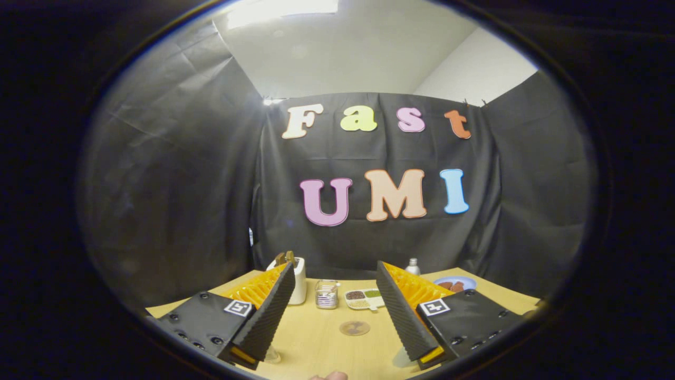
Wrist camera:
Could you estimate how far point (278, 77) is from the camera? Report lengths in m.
approximately 1.410 meters

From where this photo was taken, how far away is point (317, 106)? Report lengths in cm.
approximately 110.1 centimeters

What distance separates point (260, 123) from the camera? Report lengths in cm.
approximately 100.5 centimeters

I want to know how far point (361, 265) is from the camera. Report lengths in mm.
approximately 874 millimeters

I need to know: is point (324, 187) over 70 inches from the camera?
no

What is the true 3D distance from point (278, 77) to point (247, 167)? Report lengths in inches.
approximately 57.7 inches

